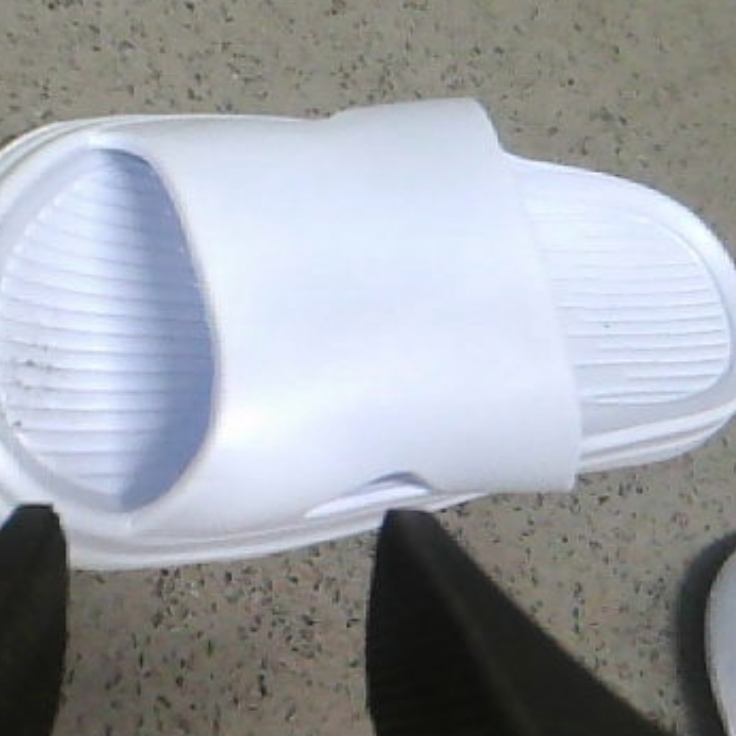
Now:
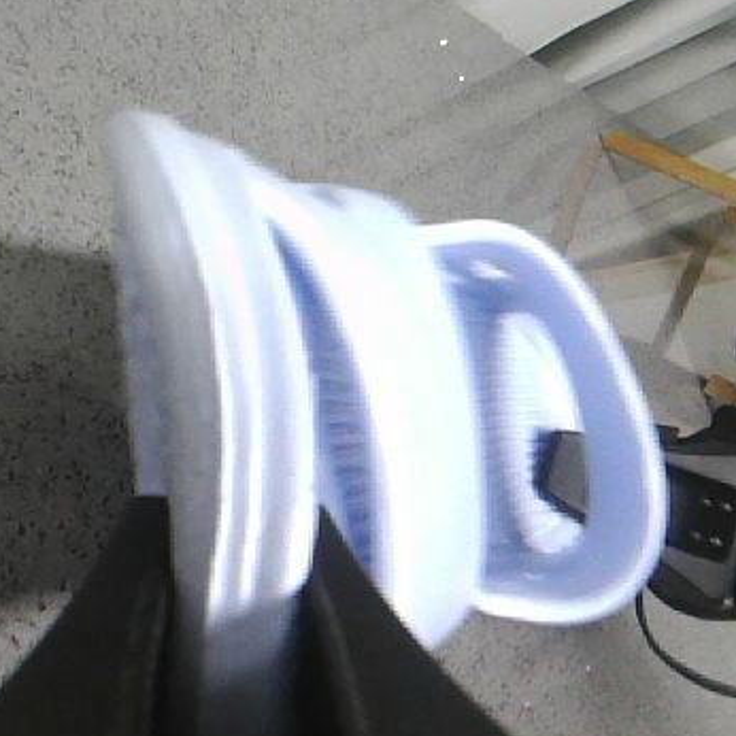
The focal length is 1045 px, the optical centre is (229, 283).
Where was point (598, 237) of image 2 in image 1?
out of view
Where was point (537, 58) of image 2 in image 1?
out of view
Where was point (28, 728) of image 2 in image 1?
on the gripper
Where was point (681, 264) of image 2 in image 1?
out of view
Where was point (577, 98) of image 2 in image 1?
out of view
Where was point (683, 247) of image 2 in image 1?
out of view
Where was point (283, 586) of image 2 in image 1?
moved
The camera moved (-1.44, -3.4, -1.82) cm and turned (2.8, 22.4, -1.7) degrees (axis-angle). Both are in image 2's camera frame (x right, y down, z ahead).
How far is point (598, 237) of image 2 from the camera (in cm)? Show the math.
Same point in image 1: out of view, so can't triangulate
Estimated depth: about 83.4 cm
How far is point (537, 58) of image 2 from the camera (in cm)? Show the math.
Same point in image 1: out of view, so can't triangulate
Estimated depth: about 87.4 cm
